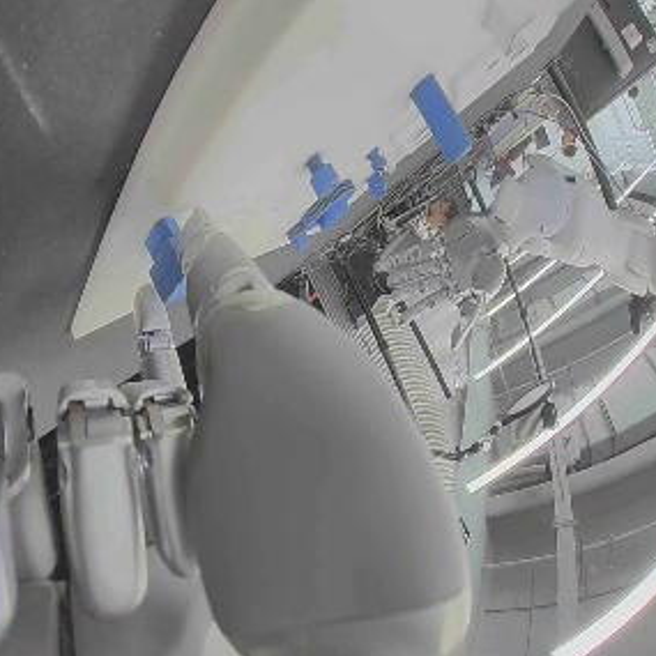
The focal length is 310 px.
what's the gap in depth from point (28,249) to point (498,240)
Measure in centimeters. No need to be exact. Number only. 37
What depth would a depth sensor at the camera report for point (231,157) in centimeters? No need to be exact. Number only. 9
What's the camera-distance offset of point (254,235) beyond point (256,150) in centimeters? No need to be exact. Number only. 14
